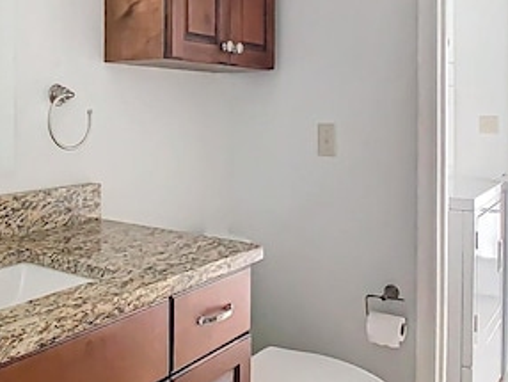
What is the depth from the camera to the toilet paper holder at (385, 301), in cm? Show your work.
Edges: (364, 299), (405, 299)
True size parallel to the image plane ≈ 13.7 cm
Size in the image = 405 - 364 = 41 px
Focal length ≈ 630 px
Depth = focal length × true size / size in the image = 630 × 13.7 / 41 = 210.5 cm
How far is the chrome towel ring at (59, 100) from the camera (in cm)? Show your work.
Edges: (65, 85), (65, 151)
True size parallel to the image plane ≈ 18.5 cm
Size in the image = 151 - 85 = 66 px
Depth = focal length × true size / size in the image = 630 × 18.5 / 66 = 176.6 cm
